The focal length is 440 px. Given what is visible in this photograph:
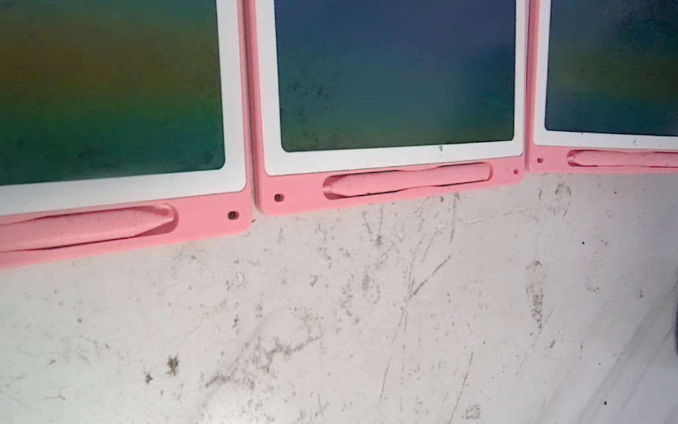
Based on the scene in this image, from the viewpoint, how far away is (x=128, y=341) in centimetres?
15.1

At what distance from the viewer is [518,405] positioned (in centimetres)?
32.3

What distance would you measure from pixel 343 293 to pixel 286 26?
0.383 ft

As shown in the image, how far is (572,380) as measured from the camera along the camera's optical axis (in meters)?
0.369

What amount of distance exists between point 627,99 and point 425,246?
21.1 cm

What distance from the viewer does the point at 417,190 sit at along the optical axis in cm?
24.5

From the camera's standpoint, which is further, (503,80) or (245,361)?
(503,80)

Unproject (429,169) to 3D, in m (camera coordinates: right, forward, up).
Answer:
(0.045, 0.251, 0.020)

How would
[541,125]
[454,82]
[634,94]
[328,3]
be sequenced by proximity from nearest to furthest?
[328,3]
[454,82]
[541,125]
[634,94]

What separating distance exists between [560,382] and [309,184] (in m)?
0.265

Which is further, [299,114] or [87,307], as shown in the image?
[299,114]

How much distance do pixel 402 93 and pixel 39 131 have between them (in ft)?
0.547

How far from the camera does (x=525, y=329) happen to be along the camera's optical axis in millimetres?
324

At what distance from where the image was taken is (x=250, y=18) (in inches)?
6.98

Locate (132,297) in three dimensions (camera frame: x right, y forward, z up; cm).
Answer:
(-7.7, 15.2, -3.0)

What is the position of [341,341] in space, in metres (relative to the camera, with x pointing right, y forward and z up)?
(-0.001, 0.219, -0.060)

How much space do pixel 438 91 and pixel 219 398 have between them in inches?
7.11

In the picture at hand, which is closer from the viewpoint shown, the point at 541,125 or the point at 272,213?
the point at 272,213

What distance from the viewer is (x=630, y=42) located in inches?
14.29

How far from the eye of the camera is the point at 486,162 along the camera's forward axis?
0.283m

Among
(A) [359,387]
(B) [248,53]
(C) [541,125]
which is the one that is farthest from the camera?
(C) [541,125]

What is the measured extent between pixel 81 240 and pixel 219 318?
2.50 inches

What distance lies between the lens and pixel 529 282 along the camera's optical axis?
32.4 centimetres
